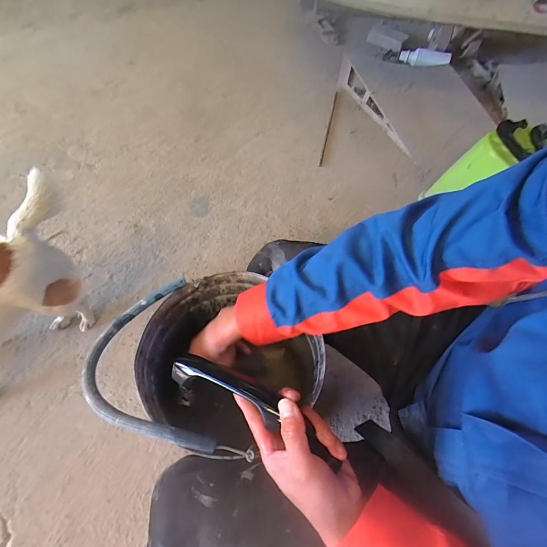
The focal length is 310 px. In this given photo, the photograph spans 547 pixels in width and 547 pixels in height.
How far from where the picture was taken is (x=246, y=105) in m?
1.33

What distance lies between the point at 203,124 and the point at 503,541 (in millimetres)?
1358

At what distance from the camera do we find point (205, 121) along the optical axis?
1.25 m

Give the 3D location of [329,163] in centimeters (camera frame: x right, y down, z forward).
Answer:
(21.3, -41.8, 118.7)

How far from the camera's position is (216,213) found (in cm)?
102.5

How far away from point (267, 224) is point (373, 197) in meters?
0.43

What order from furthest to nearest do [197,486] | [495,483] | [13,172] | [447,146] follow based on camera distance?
[447,146] → [13,172] → [197,486] → [495,483]

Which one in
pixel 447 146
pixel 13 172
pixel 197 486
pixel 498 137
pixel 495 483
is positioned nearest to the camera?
pixel 495 483

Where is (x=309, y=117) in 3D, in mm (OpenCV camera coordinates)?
(152, -658, 1326)

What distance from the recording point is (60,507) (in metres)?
0.62

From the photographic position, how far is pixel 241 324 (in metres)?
0.44

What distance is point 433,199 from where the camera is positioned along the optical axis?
1.145ft

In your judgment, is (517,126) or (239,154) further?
(239,154)

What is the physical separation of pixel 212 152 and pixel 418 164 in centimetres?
78.9

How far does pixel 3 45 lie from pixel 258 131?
4.297 ft

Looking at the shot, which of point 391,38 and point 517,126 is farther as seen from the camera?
point 391,38

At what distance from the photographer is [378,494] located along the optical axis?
1.079ft

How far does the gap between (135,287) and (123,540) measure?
55.4 centimetres

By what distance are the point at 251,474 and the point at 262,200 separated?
84.5 centimetres

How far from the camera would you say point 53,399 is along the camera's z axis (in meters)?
0.71

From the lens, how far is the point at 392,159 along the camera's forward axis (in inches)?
48.69

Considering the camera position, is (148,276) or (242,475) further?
(148,276)

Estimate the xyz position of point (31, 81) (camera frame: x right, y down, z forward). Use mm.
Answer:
(-1024, -814, 1329)
